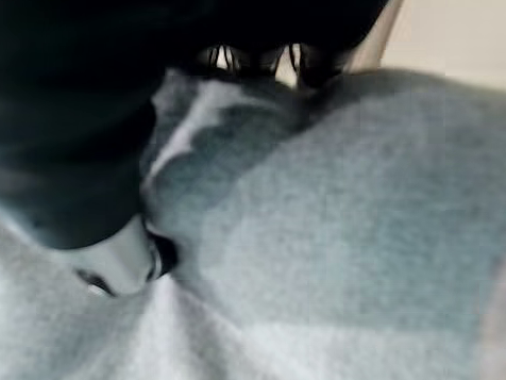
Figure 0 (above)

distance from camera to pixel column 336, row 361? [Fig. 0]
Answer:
86 mm
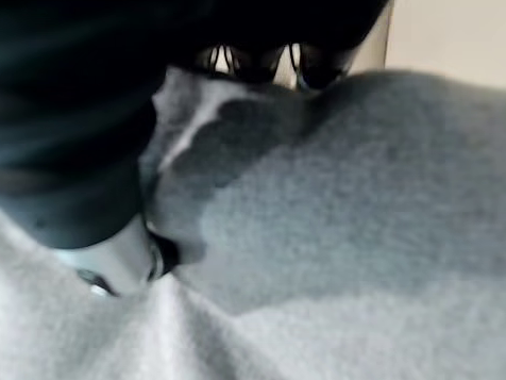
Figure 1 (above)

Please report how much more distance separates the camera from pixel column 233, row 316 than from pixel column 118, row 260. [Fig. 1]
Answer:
23 mm
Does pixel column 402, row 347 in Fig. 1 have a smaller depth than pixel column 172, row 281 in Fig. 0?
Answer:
yes
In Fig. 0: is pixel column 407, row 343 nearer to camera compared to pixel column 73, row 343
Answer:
yes
